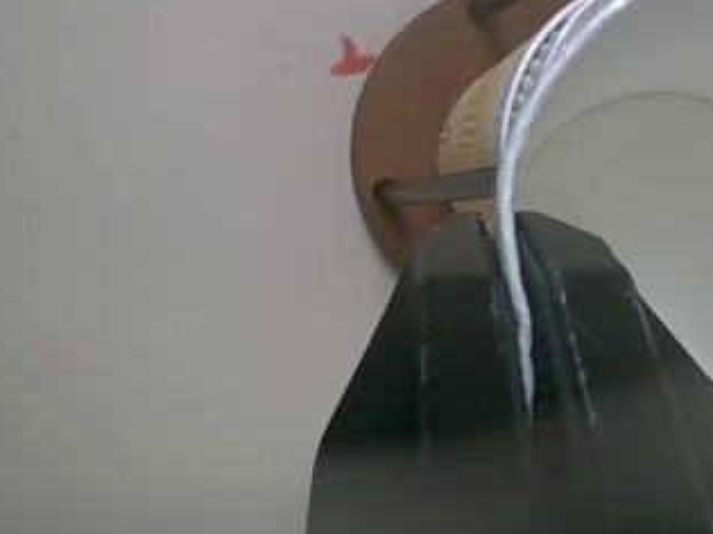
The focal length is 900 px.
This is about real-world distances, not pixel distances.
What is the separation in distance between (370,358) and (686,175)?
105 mm

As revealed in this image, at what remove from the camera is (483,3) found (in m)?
0.267

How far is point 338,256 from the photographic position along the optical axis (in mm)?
271

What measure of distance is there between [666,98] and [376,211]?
0.130 m

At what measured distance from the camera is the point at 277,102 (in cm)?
26.3

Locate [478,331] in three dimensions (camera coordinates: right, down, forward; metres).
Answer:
(0.009, 0.005, 0.069)

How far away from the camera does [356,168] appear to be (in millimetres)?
267

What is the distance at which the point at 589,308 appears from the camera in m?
0.070

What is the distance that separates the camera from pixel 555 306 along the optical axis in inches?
2.81

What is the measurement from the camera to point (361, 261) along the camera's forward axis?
0.273 meters

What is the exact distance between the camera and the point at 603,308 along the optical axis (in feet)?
0.231

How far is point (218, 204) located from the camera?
264 mm

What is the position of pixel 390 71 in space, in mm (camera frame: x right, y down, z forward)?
(10, -59, 264)

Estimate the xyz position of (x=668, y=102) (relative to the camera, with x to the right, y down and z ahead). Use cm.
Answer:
(5.4, -2.8, 14.9)
